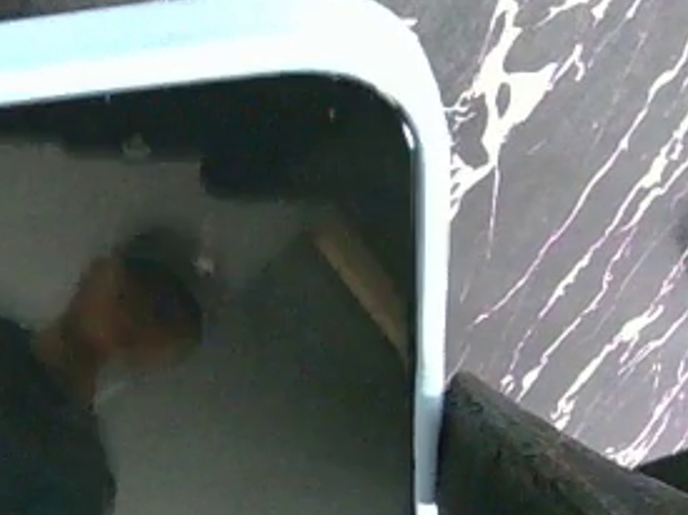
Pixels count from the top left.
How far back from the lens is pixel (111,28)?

Roughly 10.5 cm from the viewpoint.

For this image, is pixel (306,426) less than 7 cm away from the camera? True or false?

false

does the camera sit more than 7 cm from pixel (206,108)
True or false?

true

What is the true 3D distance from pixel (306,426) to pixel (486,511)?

Straight line: 2.5 cm.

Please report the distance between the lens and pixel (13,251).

I'd say 11.6 cm.

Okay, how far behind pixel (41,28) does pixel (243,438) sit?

Around 3.4 cm, I think.

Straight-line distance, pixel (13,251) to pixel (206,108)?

Roughly 2.9 cm.

